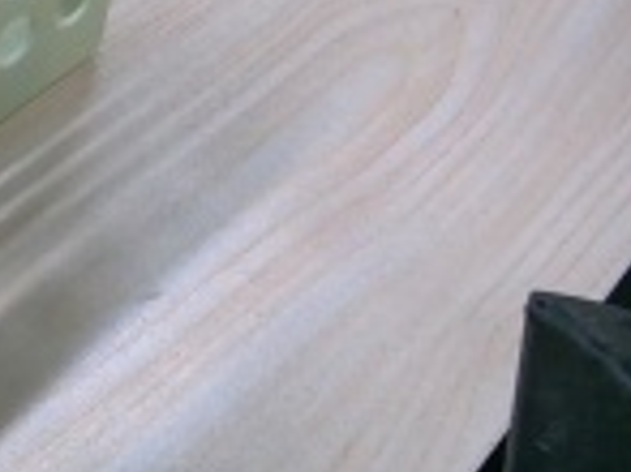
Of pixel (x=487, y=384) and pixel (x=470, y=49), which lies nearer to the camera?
Pixel (x=487, y=384).
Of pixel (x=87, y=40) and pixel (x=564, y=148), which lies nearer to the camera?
Pixel (x=87, y=40).
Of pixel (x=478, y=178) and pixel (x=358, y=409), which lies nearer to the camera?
Pixel (x=358, y=409).
